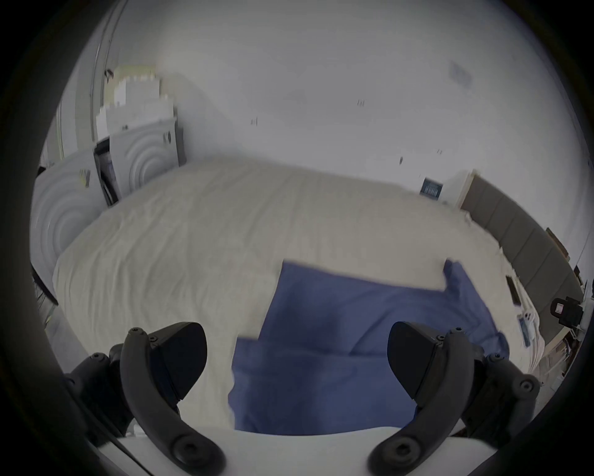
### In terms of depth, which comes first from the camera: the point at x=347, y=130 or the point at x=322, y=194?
The point at x=322, y=194

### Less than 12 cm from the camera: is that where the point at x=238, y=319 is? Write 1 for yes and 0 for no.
0

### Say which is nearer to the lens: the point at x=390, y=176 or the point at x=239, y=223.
The point at x=239, y=223

